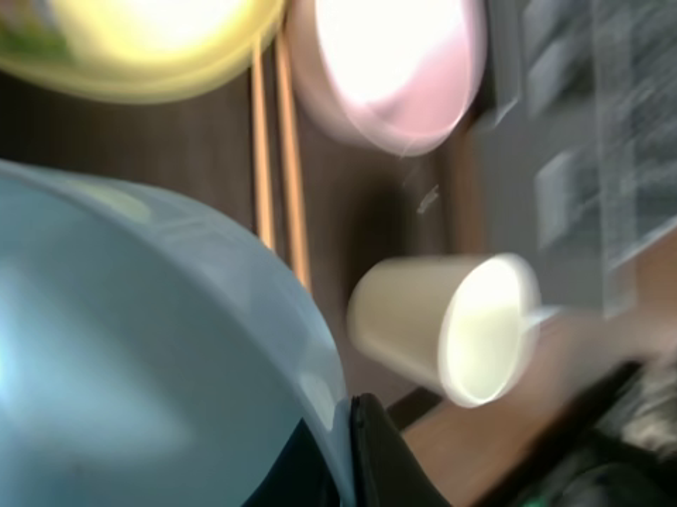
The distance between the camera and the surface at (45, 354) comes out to 12.3 cm.
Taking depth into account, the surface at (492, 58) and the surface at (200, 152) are 22.2 cm apart.
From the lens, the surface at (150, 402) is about 12.8 cm away.
